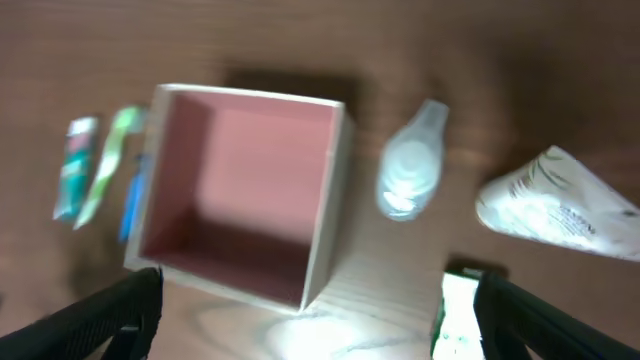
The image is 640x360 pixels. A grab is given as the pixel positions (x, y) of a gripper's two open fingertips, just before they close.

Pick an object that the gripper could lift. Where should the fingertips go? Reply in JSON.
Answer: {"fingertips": [[255, 117], [260, 85]]}

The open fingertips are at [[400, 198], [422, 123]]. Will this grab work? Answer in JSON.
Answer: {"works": false, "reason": "slips"}

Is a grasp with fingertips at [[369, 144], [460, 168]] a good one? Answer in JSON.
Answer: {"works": true}

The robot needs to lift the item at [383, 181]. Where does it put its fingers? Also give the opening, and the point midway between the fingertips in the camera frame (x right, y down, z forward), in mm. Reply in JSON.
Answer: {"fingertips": [[372, 148], [454, 163]], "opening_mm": 62, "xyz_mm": [74, -18, 250]}

